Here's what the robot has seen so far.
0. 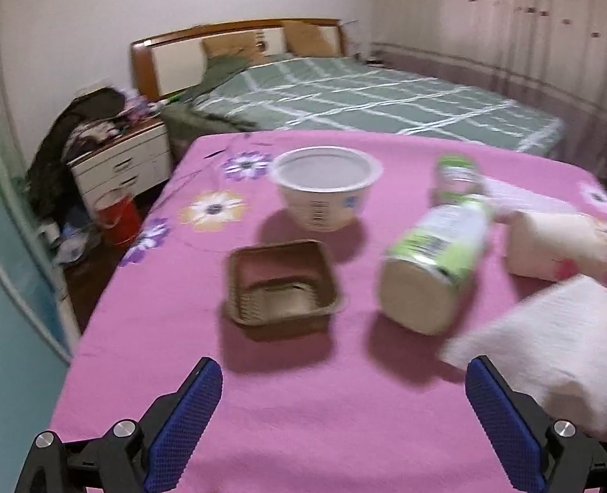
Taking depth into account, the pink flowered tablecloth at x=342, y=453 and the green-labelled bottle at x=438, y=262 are 11.6 cm apart.
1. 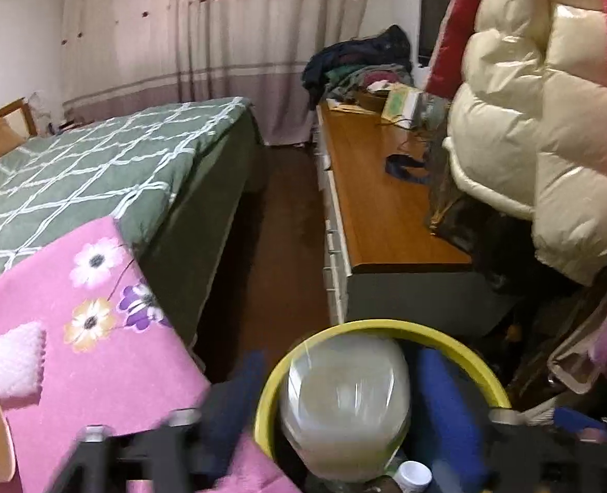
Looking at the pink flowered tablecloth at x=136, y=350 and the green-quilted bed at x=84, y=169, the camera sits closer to the pink flowered tablecloth.
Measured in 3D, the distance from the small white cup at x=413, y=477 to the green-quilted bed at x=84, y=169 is 153.1 cm.
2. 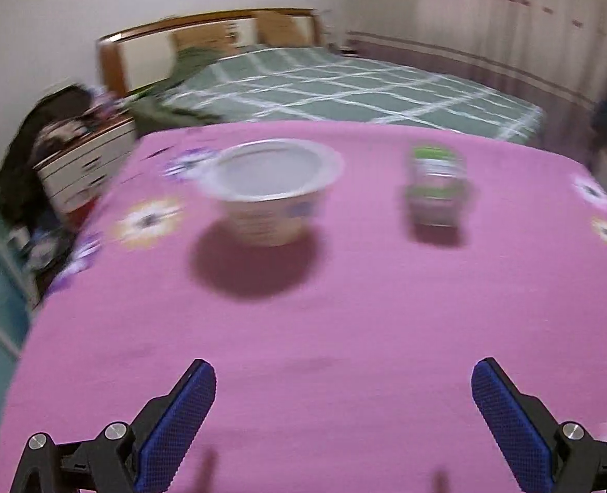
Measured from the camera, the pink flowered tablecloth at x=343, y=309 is 18.3 cm away.
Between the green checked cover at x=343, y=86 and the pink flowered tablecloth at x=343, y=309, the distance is 149.7 cm.
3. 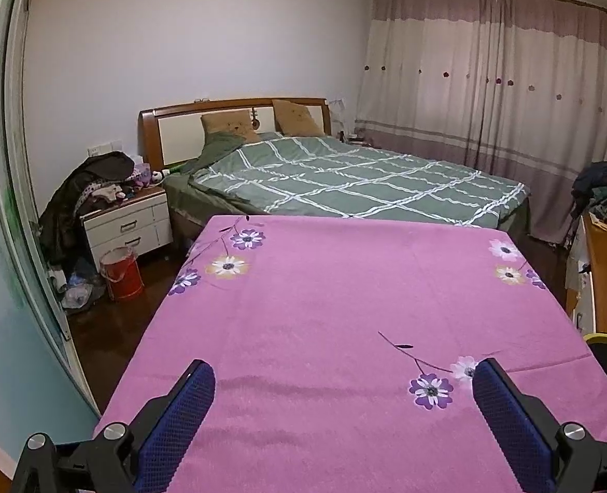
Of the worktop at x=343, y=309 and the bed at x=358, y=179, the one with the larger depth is the bed.
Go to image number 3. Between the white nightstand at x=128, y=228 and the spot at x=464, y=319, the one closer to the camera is the spot at x=464, y=319.
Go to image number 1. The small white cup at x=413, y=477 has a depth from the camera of 30.7 cm.
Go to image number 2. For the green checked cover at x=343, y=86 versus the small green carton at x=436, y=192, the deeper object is the green checked cover.
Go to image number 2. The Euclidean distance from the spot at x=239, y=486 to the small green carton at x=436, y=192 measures 22.9 cm.
